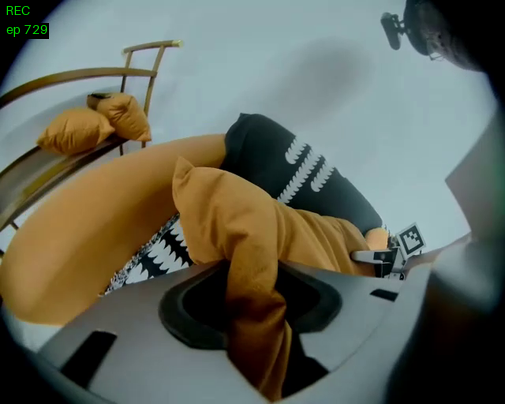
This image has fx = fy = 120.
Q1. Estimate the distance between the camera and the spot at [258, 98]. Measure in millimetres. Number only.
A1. 328

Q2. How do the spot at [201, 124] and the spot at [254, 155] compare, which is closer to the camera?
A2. spot at [254, 155]

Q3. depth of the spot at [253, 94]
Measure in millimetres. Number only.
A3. 327

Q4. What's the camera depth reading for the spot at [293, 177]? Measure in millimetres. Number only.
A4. 365

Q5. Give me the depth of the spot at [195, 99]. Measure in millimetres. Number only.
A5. 372

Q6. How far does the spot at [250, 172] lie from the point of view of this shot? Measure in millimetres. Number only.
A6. 372

